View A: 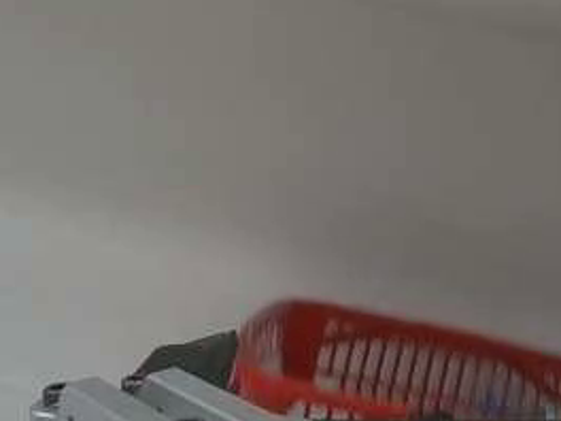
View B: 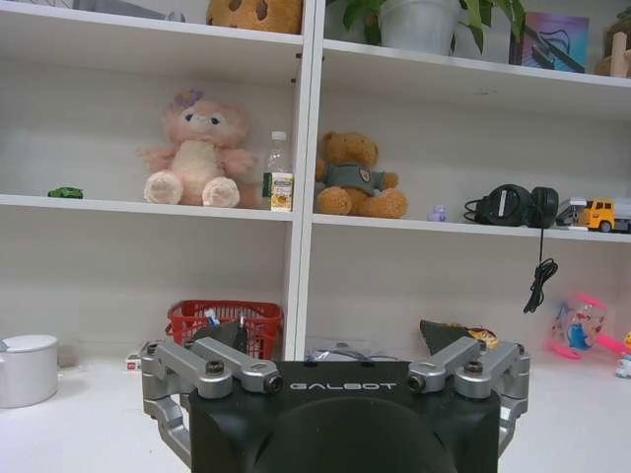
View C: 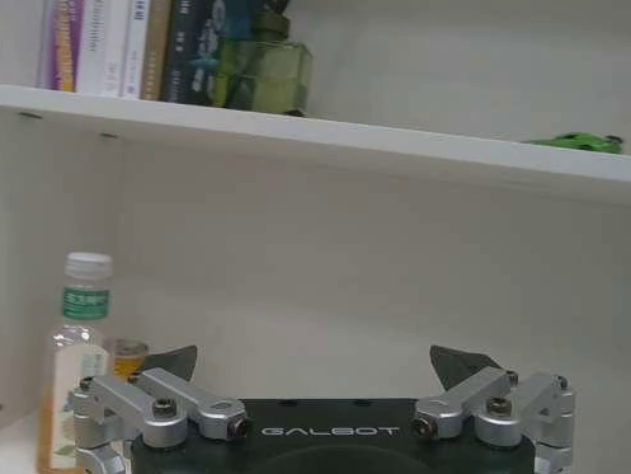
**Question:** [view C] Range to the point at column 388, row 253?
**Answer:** about 614 mm

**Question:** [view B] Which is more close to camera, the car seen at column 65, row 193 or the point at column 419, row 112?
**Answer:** the car seen at column 65, row 193

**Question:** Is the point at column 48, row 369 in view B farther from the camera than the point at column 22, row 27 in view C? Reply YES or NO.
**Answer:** YES

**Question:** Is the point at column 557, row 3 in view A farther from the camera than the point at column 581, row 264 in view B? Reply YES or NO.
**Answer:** NO

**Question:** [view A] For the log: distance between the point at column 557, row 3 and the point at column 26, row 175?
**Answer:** about 390 mm

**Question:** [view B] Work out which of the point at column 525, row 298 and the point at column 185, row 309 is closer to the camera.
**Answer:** the point at column 185, row 309

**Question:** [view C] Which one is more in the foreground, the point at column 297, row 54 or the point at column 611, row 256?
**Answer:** the point at column 297, row 54

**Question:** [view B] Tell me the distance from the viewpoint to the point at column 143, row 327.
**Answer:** about 963 mm

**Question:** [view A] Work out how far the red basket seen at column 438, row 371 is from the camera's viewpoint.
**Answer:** about 569 mm

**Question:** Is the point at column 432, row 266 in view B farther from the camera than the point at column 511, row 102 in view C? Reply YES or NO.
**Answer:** YES

